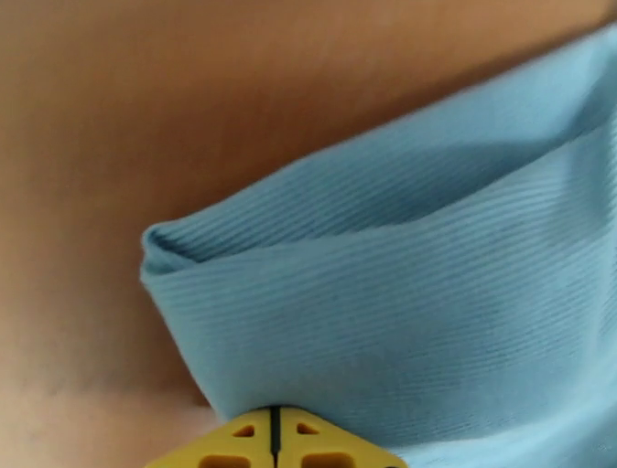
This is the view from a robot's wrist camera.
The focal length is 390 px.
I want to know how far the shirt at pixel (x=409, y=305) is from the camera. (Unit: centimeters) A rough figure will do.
The depth is 8 cm.
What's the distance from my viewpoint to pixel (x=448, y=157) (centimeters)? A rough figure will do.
Roughly 8 cm.
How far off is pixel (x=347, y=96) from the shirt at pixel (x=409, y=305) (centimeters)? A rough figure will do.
Roughly 5 cm in a straight line.
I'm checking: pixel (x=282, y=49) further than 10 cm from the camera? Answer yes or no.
No.
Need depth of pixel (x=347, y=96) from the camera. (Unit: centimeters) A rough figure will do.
8 cm, roughly.
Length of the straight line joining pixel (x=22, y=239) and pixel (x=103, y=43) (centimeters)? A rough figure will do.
Around 5 cm, point to point.
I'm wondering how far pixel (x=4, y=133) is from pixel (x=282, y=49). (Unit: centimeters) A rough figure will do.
It comes to 7 cm.
